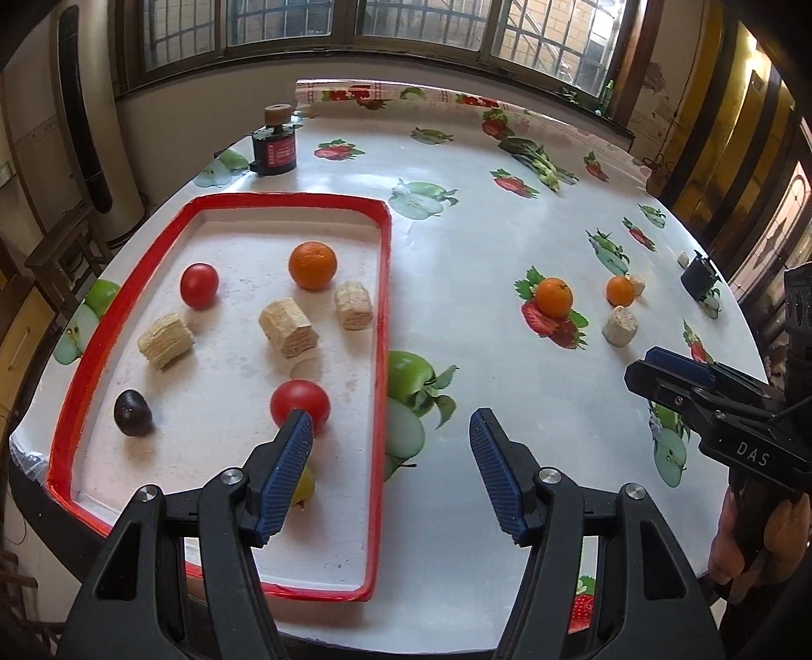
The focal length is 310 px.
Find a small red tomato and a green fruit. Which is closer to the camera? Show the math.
Small red tomato: at (303, 395), depth ≈ 15.7 cm
Green fruit: at (404, 429), depth ≈ 18.4 cm
Comparison: 15.7 < 18.4
Closer to the camera: small red tomato
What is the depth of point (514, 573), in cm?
13.2
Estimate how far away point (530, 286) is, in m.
0.274
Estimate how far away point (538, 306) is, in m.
0.259
